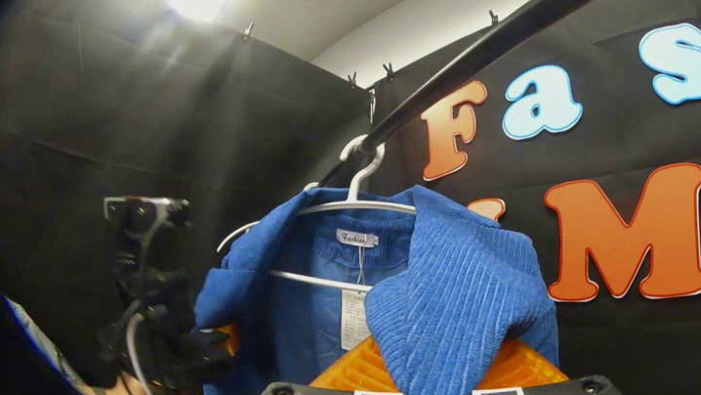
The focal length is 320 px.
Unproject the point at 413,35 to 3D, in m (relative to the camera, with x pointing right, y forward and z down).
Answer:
(0.378, 1.857, -1.265)

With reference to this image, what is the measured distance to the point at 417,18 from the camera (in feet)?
6.316

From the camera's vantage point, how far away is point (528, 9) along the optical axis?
0.117 meters

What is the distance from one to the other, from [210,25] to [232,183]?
2.757 ft

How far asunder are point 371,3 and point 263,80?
1742mm

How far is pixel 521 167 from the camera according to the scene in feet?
2.382

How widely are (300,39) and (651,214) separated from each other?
3.207 m

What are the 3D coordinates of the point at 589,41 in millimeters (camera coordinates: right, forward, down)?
(636, 569, -493)

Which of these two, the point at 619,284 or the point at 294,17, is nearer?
the point at 619,284

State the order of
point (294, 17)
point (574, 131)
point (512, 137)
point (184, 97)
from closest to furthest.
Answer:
1. point (574, 131)
2. point (512, 137)
3. point (184, 97)
4. point (294, 17)

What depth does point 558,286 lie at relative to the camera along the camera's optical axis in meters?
0.567

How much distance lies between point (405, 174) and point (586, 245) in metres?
0.753

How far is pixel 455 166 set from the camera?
0.953 meters

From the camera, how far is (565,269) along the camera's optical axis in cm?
56.1

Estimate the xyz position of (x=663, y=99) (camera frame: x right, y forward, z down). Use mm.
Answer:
(665, 384, -234)

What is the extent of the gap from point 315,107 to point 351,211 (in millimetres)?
1088

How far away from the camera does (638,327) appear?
1.232 feet

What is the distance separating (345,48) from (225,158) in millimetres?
2040

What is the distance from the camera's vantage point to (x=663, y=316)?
13.01 inches

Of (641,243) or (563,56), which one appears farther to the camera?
(563,56)

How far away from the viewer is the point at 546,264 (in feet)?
2.001

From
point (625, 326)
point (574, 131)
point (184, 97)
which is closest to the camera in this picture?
point (625, 326)

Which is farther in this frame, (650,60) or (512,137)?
(512,137)
